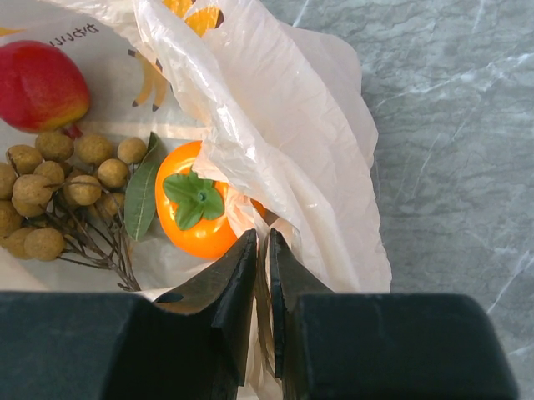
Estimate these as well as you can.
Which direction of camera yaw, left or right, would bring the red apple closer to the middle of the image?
left
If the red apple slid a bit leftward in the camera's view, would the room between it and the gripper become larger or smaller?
larger
